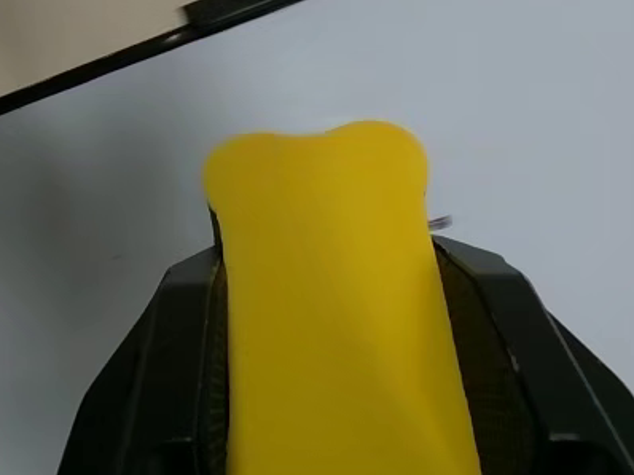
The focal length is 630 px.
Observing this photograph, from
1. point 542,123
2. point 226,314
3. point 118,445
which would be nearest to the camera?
point 118,445

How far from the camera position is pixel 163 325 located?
0.243ft

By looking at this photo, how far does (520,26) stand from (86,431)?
10.8 centimetres

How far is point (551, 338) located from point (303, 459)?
32 mm

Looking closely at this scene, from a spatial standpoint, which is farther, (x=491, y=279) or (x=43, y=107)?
(x=43, y=107)

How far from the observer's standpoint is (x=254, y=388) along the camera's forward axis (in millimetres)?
79

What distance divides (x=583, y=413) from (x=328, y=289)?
3.4 cm

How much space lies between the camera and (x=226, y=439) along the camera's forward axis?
2.95 inches

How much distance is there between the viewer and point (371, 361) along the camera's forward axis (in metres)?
0.08

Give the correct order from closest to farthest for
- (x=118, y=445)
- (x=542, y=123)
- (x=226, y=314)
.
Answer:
(x=118, y=445)
(x=226, y=314)
(x=542, y=123)

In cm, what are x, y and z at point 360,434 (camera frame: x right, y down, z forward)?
(0.5, 2.3, 7.6)

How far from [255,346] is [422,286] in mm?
24

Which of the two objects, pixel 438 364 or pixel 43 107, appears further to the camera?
pixel 43 107

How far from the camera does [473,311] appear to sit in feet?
0.27

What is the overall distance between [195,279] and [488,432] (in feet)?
0.13

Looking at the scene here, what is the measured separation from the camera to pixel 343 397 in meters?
0.08

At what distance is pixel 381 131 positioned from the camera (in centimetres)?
10.1

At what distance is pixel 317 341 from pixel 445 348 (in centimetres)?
1.6

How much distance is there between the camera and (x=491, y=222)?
112 mm

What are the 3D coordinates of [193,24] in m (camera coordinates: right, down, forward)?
(-0.026, -0.044, 0.127)

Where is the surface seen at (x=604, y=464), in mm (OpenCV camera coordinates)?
(27, 22, 63)

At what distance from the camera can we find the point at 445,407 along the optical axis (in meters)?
0.08

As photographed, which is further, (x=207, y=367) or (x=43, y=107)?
(x=43, y=107)
